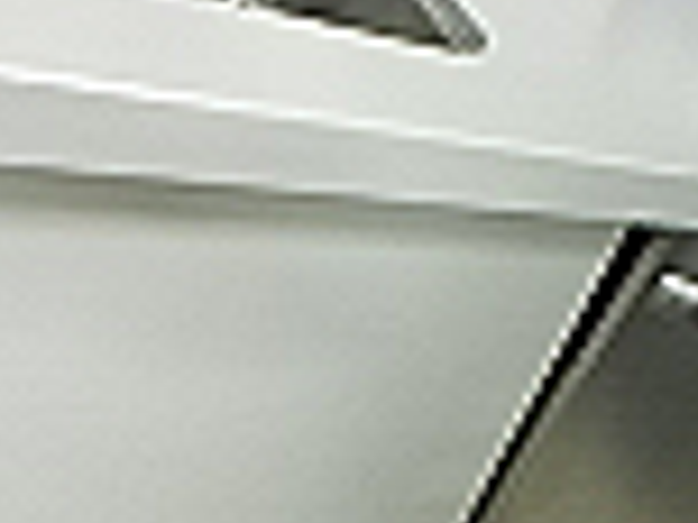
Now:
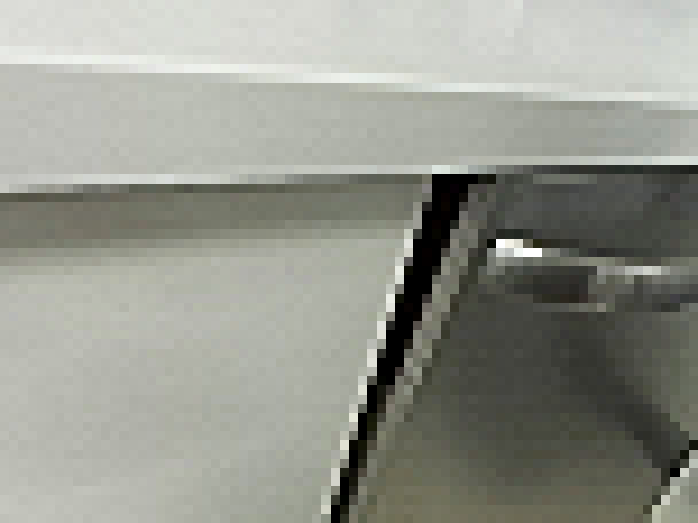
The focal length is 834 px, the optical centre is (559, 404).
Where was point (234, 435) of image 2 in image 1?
[459, 378]
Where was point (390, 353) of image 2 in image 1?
[577, 344]
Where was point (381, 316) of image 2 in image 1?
[576, 316]
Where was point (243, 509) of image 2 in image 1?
[450, 434]
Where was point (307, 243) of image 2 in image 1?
[539, 256]
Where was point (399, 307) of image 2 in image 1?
[590, 312]
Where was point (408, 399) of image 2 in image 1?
[582, 381]
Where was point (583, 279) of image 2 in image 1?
out of view
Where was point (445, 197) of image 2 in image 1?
[639, 240]
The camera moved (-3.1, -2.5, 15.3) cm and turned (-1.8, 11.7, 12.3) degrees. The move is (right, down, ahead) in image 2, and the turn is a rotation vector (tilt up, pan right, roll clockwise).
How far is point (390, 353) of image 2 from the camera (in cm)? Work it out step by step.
Same point in image 1: (577, 344)
Lens distortion: small
Corrected for the turn = (577, 344) rotated by (1.8, -11.7, -12.3) degrees = (390, 332)
Shift in y = 332 - 353 = -21 px
Pixels from centre = 332 - 404 = -72 px
Depth = (focal length · move down - pixels from centre · move ahead) / shift = (834 · (-2.5) - (-72) · 15.3) / (-21) = (-2085 - (-1101.6)) / (-21) = -983.4 / (-21) = 46.8 cm
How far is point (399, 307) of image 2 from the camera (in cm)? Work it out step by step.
Same point in image 1: (590, 312)
Lens distortion: small
Corrected for the turn = (590, 312) rotated by (1.8, -11.7, -12.3) degrees = (396, 298)
Shift in y = 298 - 307 = -9 px, too small to triangulate
Depth ≈ 45.4 cm
